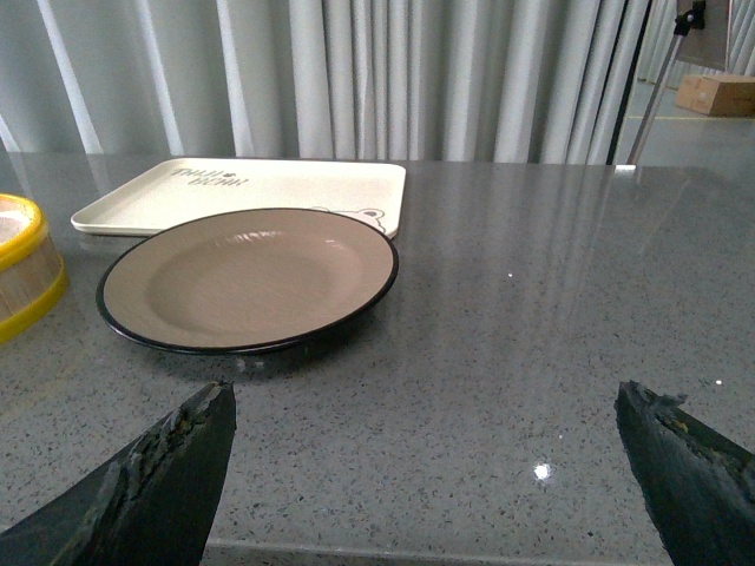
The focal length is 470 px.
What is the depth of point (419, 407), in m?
0.30
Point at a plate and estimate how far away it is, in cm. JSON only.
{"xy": [253, 282], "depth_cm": 39.4}
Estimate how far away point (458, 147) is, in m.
0.78
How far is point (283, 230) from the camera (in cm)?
45.1
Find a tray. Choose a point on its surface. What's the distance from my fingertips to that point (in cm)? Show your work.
Where the fingertips would meet: pixel (414, 394), depth ~ 10.0 cm
Tray: pixel (184, 189), depth ~ 65.5 cm
Forward = object depth - fingertip depth = 65.5 - 10.0 = 55.5 cm
Right of the fingertips ~ -27.9 cm
Down from the fingertips ~ -16.3 cm
Straight-line distance = sqrt(forward**2 + right**2 + down**2) = sqrt(55.5**2 + (-27.9)**2 + (-16.3)**2) = 64.2 cm
